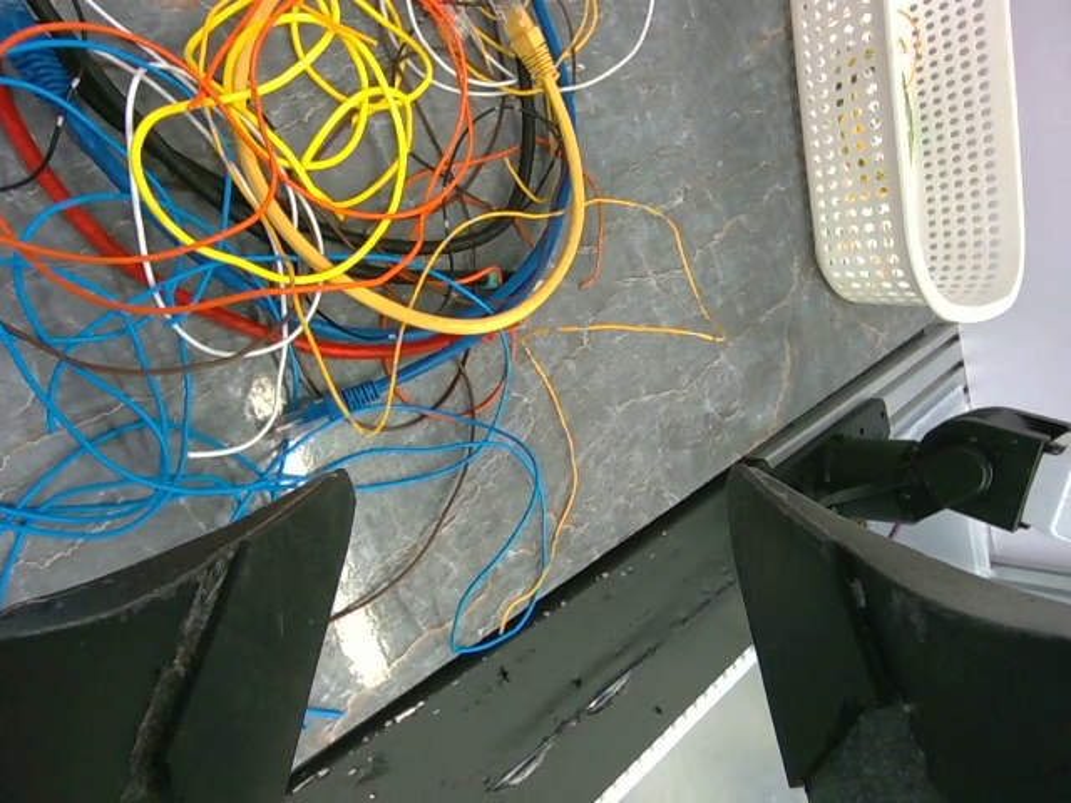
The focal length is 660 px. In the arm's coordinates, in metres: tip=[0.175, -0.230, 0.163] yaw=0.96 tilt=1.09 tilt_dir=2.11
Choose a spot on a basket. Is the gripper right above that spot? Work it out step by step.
Basket: at (906, 208)
Where the gripper would land: (309, 468)
Gap right in the picture ≈ 0.358 m
Gap up in the picture ≈ 0.167 m
Picture right, in the arm's axes = (cos(yaw), sin(yaw)) = (cos(0.96), sin(0.96)) = (0.574, 0.819)
Picture up, in the arm's axes = (-sin(yaw), cos(yaw)) = (-0.819, 0.574)
Move = gap right × picture right + gap up × picture up = 0.358 × (0.574, 0.819) + 0.167 × (-0.819, 0.574) = (0.069, 0.389) m
Target = tip + move = (0.175, -0.230) + (0.069, 0.389) = (0.244, 0.159) m
Distance to move = √(0.069² + 0.389²) = 0.395 m
Lined up (within 0.02 m)? 0.395 ≥ 0.02, so no
